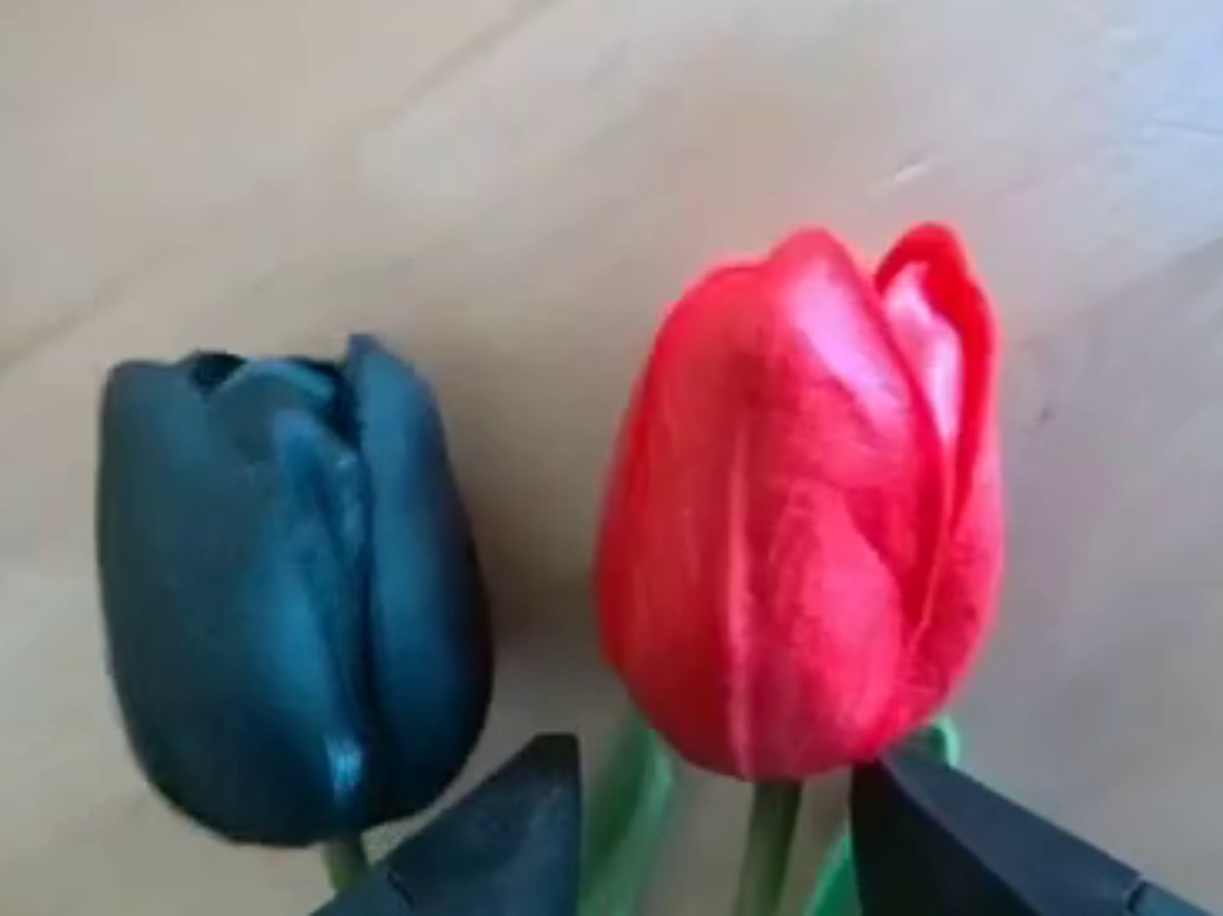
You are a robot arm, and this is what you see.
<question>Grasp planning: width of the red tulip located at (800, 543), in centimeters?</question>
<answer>3.1 cm</answer>
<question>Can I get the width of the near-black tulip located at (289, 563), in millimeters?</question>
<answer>32 mm</answer>
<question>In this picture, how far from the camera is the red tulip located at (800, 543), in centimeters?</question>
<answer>7.9 cm</answer>
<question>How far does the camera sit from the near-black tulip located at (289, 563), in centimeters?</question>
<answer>8.5 cm</answer>
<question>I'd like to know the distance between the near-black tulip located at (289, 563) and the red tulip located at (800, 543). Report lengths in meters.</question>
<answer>0.039 m</answer>
